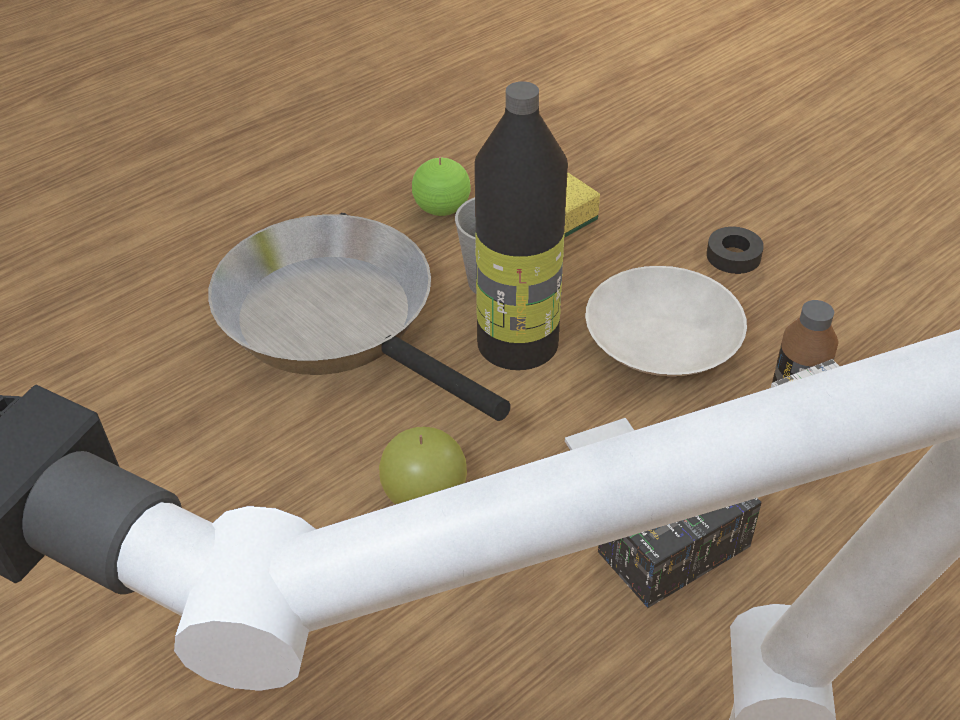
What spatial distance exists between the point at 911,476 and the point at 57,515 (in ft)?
1.508

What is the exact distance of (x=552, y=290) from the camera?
1183 millimetres

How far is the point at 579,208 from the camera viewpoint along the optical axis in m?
1.384

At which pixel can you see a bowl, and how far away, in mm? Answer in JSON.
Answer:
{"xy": [666, 320], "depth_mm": 1289}

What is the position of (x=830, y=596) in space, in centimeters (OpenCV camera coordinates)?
(20.9, 14.1, 70.3)

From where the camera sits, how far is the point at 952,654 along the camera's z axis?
0.997m

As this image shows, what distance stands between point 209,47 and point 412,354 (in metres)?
0.769

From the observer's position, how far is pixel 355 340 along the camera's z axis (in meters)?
1.271

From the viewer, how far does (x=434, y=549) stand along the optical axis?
574 millimetres

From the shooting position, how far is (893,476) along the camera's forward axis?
113.5cm

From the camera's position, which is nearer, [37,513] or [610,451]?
[610,451]

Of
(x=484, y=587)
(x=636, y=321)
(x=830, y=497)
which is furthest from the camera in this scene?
(x=636, y=321)

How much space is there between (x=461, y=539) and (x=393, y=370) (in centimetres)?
68.1

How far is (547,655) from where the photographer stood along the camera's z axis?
1.000 metres

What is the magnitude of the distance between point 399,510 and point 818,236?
3.100 ft

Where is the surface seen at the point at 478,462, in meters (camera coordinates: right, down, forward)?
(-0.001, 0.100, 1.153)

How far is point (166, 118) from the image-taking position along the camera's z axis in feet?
5.209
